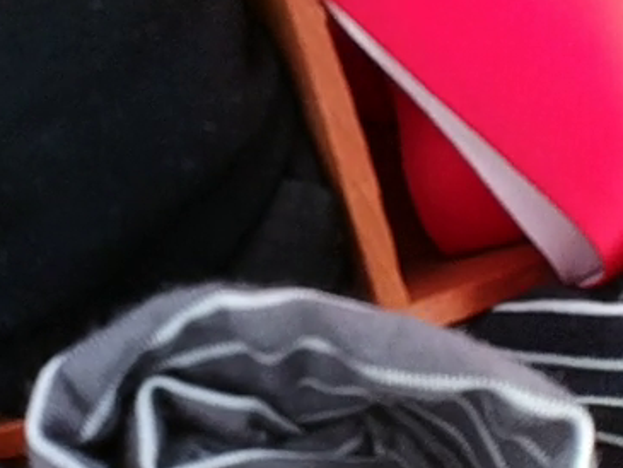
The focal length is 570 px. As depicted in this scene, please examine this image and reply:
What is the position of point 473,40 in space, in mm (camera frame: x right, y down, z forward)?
(21, -25, 69)

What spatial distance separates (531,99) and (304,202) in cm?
3.3

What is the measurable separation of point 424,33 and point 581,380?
0.050 m

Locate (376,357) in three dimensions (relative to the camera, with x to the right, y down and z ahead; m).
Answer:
(0.007, 0.014, 0.062)

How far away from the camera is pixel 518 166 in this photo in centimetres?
7.2

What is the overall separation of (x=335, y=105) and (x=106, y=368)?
0.141 ft

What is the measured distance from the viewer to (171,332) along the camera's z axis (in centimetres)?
6.5

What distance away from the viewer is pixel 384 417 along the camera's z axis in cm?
6.7

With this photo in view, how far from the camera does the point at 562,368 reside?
0.233 ft

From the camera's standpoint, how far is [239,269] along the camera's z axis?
74 mm

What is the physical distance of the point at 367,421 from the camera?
0.068 m

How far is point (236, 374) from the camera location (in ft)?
0.220

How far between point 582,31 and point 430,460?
2.28 inches

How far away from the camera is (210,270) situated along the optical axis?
74 mm
